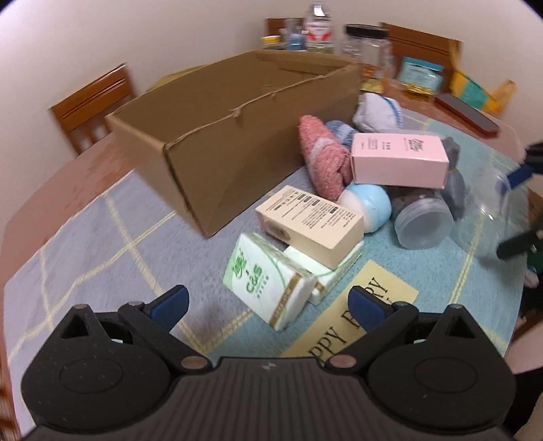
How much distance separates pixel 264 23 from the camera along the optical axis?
3.828ft

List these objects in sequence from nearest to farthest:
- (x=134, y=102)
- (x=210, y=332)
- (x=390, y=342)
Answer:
(x=390, y=342), (x=210, y=332), (x=134, y=102)

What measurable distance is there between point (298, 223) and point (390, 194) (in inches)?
3.59

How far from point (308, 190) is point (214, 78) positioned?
264 mm

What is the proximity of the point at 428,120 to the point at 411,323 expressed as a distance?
1.344ft

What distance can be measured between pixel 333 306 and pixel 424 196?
113 millimetres

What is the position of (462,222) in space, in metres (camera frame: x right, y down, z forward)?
(0.202, -0.006, 0.207)

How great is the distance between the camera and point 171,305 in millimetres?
114

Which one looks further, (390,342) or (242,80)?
(242,80)

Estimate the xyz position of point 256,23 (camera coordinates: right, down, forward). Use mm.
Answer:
(-74, -1212, 1132)

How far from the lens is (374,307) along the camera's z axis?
107mm

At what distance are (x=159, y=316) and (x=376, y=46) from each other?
1.715 feet

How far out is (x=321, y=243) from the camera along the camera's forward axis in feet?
0.541

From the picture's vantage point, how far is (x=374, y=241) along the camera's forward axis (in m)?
0.212

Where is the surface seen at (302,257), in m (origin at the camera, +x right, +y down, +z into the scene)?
(0.026, 0.022, 0.190)

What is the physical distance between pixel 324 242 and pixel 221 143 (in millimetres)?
109

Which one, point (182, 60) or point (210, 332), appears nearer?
point (210, 332)

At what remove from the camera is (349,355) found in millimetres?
63

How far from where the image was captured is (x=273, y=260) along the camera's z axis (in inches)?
6.57

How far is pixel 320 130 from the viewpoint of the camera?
0.223 m

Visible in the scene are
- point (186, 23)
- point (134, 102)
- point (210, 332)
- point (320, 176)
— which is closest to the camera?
point (210, 332)

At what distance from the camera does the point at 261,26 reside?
1166 millimetres
